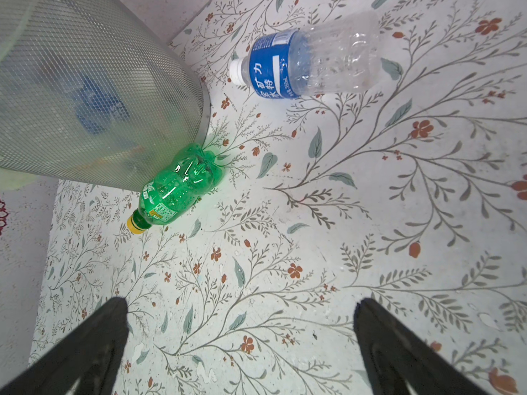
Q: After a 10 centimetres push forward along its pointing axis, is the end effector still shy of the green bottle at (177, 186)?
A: yes
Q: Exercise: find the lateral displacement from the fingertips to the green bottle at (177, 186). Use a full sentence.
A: Seen from the wrist camera, the green bottle at (177, 186) is offset from the fingertips by 3.2 inches to the left.
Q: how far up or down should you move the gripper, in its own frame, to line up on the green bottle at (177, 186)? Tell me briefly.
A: You'd move 2.1 inches down.
